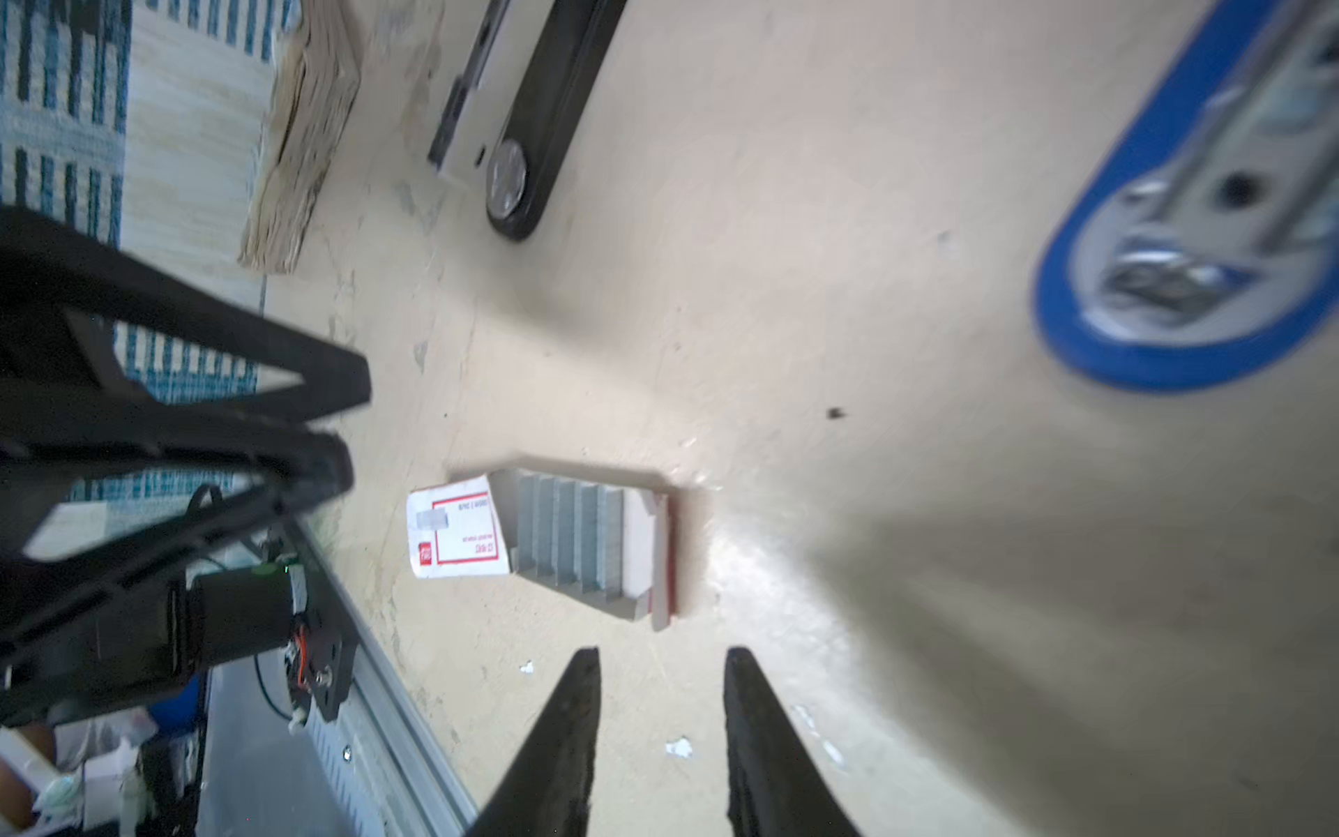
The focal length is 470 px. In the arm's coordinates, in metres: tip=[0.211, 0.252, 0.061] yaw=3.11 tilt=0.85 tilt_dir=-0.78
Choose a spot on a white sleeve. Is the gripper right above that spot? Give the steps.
White sleeve: at (452, 536)
Spot straight below the gripper: (769, 614)
Error right in the image: about -0.150 m
Error up in the image: about 0.006 m
Image right, in the arm's axes = (cos(yaw), sin(yaw)) = (cos(3.11), sin(3.11)) = (-1.000, 0.032)
Image up, in the arm's axes = (-sin(yaw), cos(yaw)) = (-0.032, -1.000)
Move = error right * image right + error up * image up = -0.150 * (-1.000, 0.032) + 0.006 * (-0.032, -1.000) = (0.150, -0.011) m
Target = tip + move = (0.211, 0.252) + (0.150, -0.011) = (0.361, 0.241) m
Distance to move = sqrt(0.150^2 + (-0.011)^2) = 0.150 m
Lined up (within 0.02 m)? 0.150 >= 0.02, so no
